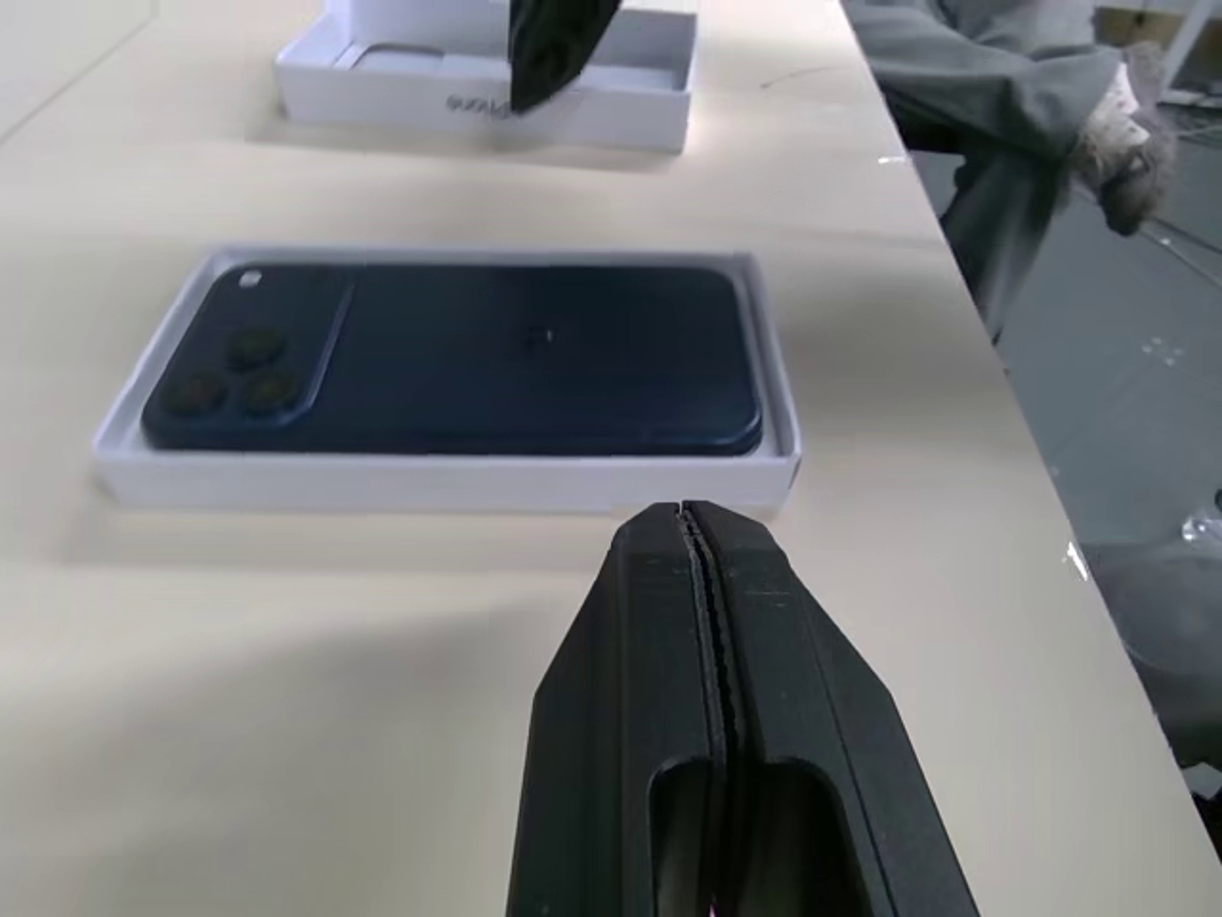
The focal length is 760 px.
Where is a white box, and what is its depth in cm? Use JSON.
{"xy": [449, 470], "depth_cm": 17.5}
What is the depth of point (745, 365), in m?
0.197
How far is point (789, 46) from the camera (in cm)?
41.0
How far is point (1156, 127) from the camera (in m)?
0.770
